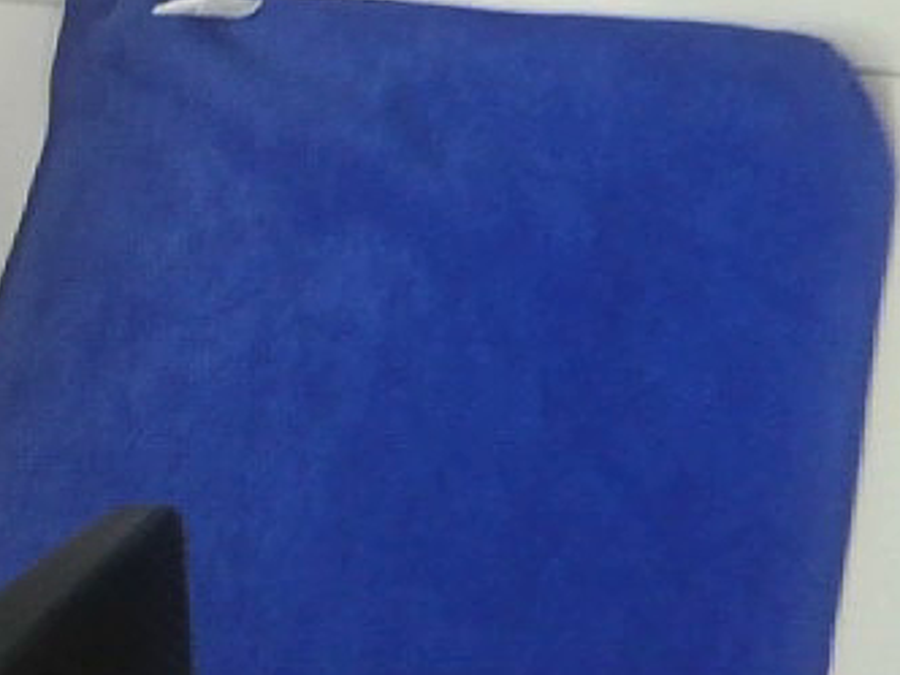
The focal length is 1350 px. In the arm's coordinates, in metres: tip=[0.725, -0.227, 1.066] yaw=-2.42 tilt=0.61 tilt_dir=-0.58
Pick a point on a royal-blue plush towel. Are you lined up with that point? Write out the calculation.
Royal-blue plush towel: pixel (473, 313)
Where the gripper would land if lowered straight down: (763, 566)
Error right in the picture ~ -0.101 m
Error up in the picture ~ 0.088 m
Picture right, in the arm's axes = (cos(yaw), sin(yaw)) = (cos(-2.42), sin(-2.42)) = (-0.751, -0.661)
Picture up, in the arm's axes = (-sin(yaw), cos(yaw)) = (0.661, -0.751)
Move = error right * picture right + error up * picture up = -0.101 * (-0.751, -0.661) + 0.088 * (0.661, -0.751) = (0.134, 0.001) m
Goal = tip + move = (0.725, -0.227) + (0.134, 0.001) = (0.859, -0.226) m
Length of the move = sqrt(0.134**2 + 0.001**2) = 0.134 m
Lined up (within 0.02 m)? 0.134 >= 0.02, so no
